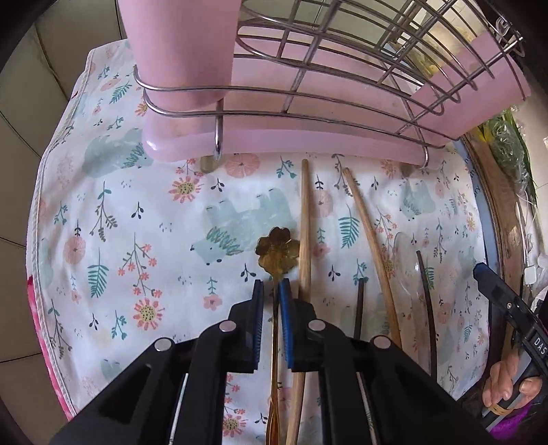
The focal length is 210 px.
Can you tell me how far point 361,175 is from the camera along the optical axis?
0.516ft

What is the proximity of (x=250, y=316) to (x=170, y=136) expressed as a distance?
10.5 centimetres

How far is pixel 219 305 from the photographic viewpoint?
0.389 feet

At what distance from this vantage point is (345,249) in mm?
141

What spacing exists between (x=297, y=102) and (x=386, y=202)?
109 millimetres

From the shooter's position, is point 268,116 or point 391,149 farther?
point 391,149

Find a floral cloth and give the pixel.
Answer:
(137, 240)

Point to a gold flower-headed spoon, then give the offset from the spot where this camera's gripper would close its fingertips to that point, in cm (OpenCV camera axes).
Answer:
(276,253), offset (0.3, -2.2, -0.3)

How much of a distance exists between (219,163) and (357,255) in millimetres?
118

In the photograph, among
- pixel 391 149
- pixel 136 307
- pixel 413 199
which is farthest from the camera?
pixel 413 199

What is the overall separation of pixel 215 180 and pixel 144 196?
0.167 ft

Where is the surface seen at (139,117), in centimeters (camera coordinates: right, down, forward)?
(-10.9, -9.4, 12.8)

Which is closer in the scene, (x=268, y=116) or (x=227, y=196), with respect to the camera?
(x=268, y=116)

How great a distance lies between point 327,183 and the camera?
14.7 cm

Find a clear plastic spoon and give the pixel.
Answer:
(404, 260)

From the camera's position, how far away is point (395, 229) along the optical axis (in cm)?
15.4

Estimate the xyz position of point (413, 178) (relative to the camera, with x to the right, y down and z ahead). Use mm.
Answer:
(147, -57, 180)

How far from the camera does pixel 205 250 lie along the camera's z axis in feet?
0.397

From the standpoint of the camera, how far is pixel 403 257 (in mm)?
153

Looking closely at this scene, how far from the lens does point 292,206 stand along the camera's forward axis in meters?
0.137
